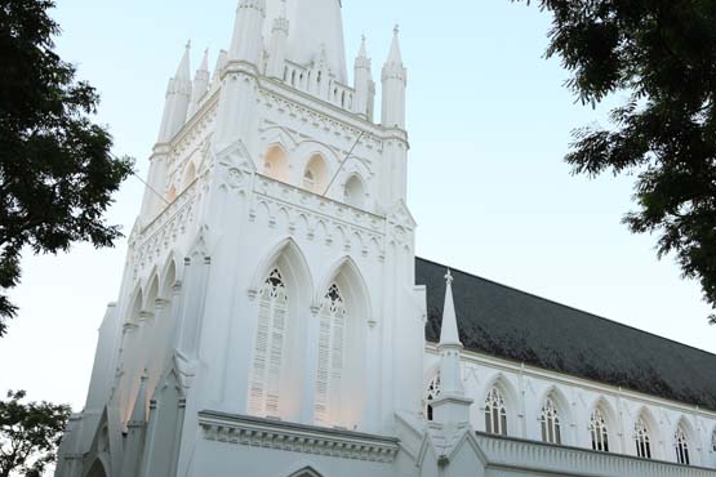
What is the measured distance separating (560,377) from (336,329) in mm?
11643

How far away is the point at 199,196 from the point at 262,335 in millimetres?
4561

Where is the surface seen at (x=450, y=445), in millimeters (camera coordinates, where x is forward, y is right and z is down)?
(20506, 2631, 5768)

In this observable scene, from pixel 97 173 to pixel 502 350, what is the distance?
18.5 metres

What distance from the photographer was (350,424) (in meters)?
22.2

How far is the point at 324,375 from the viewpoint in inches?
887

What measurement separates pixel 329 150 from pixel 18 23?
14884mm

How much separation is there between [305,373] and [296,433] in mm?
2133

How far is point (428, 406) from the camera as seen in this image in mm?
25253

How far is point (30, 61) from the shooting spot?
11.2m

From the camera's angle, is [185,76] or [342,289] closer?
[342,289]

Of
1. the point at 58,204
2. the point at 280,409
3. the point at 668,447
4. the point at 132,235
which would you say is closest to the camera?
the point at 58,204

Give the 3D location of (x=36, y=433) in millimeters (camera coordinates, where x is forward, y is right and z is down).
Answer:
(32152, -12743, 7846)

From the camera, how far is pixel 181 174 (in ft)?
86.5

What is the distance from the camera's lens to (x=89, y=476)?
74.8 feet

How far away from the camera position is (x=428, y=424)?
21.7 metres

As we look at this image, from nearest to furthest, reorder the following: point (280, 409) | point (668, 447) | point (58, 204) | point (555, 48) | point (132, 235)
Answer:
point (555, 48) → point (58, 204) → point (280, 409) → point (132, 235) → point (668, 447)

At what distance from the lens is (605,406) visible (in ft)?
103

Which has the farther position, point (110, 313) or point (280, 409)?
point (110, 313)

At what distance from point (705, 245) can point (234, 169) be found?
556 inches

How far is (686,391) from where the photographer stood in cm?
3641

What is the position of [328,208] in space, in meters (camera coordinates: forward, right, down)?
(24.02, -0.89, -0.99)

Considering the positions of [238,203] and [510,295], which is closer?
[238,203]
